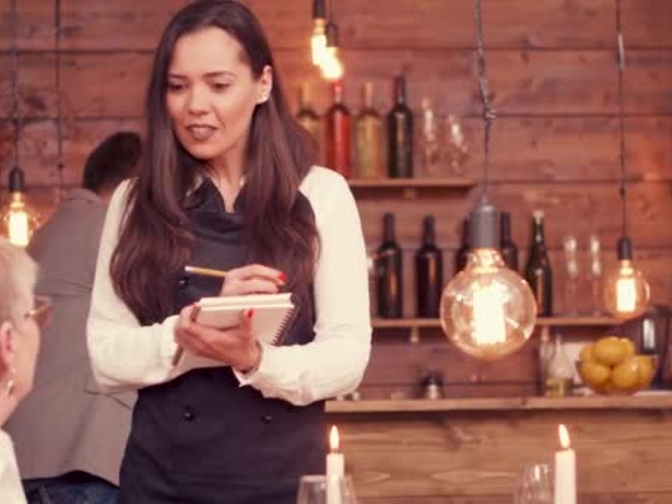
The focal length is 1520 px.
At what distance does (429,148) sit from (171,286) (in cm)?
330

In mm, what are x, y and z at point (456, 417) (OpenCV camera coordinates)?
(307, 423, 3889)

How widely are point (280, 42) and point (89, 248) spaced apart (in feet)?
7.12

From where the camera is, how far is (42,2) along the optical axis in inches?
222

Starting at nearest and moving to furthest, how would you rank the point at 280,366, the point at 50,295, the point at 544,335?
the point at 280,366 < the point at 50,295 < the point at 544,335

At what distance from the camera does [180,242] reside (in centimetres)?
229

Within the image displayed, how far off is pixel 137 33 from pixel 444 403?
93.8 inches

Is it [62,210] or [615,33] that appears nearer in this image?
[62,210]

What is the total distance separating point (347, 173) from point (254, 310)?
11.5ft

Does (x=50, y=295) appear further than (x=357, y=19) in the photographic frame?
No

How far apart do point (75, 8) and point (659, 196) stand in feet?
7.50

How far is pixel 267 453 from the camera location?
2232 millimetres

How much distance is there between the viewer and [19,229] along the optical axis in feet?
15.9

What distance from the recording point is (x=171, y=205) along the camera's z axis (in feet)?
7.58

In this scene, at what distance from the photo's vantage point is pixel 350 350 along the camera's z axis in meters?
2.24

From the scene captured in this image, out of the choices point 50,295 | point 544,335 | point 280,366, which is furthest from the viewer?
point 544,335

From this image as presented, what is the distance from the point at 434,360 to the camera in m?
5.66

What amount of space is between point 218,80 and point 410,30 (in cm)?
347

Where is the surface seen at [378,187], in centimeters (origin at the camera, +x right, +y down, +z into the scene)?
(16, -24, 563)

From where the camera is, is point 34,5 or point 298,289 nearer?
point 298,289

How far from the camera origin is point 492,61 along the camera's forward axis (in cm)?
569

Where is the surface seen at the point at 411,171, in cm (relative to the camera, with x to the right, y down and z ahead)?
(28, -29, 556)

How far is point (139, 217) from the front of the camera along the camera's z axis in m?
2.32
